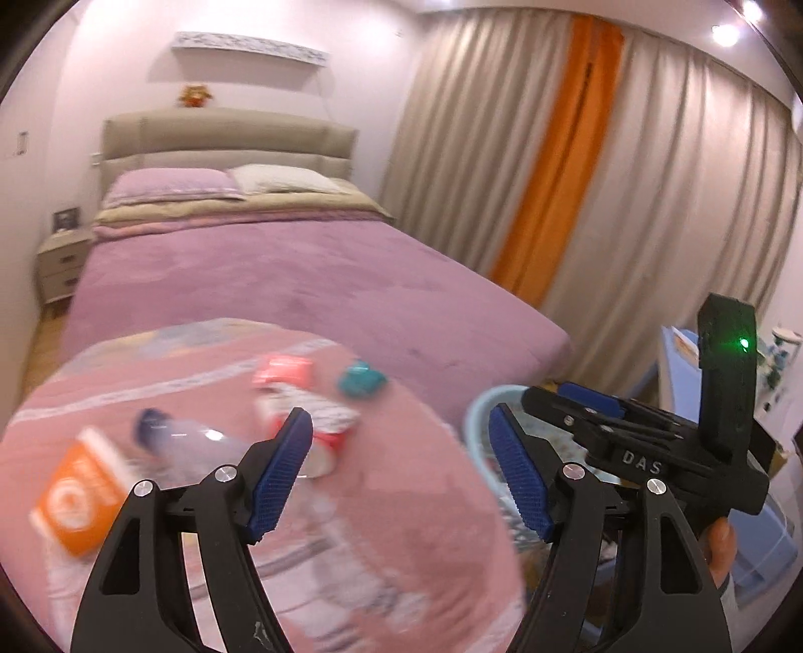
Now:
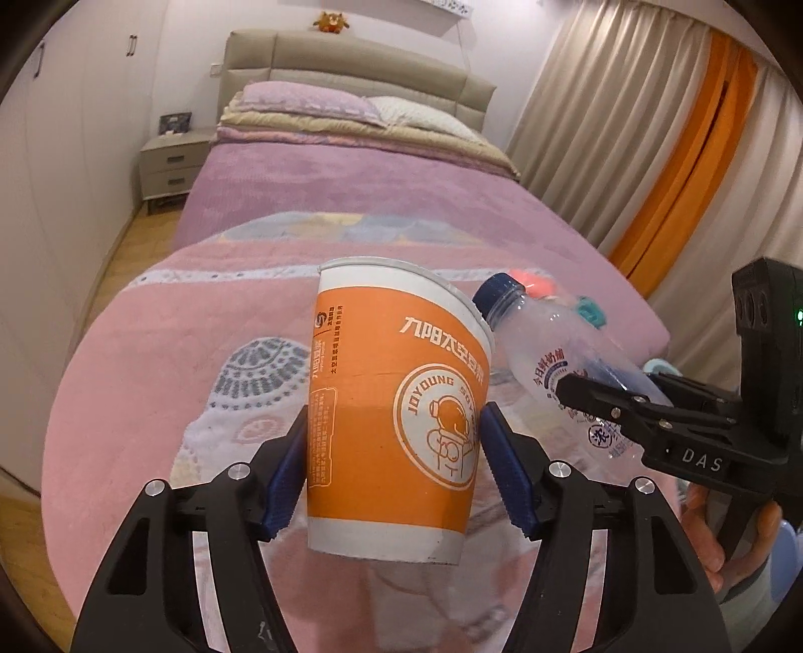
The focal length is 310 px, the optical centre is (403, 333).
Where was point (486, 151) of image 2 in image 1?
[347, 199]
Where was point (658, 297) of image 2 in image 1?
[551, 299]
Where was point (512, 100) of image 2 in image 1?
[378, 139]
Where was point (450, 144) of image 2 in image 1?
[311, 201]
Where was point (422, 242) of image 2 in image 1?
[193, 346]
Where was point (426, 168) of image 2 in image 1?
[284, 233]
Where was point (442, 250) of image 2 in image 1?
[209, 350]
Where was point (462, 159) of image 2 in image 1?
[325, 214]
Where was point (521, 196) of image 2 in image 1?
[386, 237]
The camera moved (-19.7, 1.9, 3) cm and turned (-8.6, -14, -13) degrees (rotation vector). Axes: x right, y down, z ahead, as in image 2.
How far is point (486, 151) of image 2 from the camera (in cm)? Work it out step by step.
Match in image 1: (347, 199)
Lens distortion: too large to triangulate
Depth ≈ 157.7 cm
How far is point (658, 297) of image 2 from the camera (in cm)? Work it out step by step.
Match in image 1: (551, 299)
Lens distortion: too large to triangulate
Depth ≈ 141.1 cm
